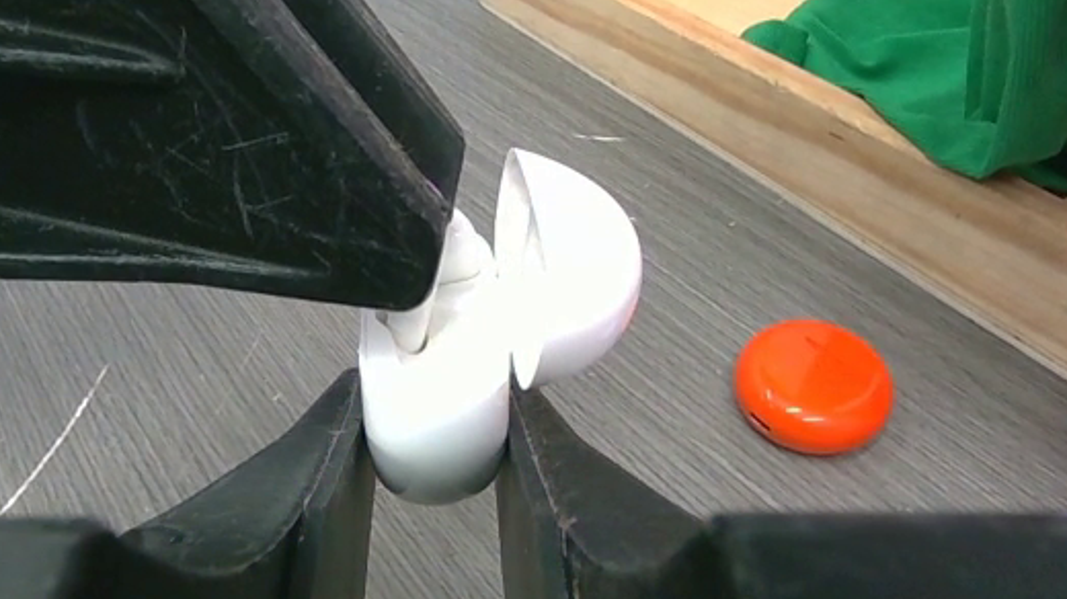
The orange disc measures 49 mm across.
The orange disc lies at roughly 258 mm from the camera.
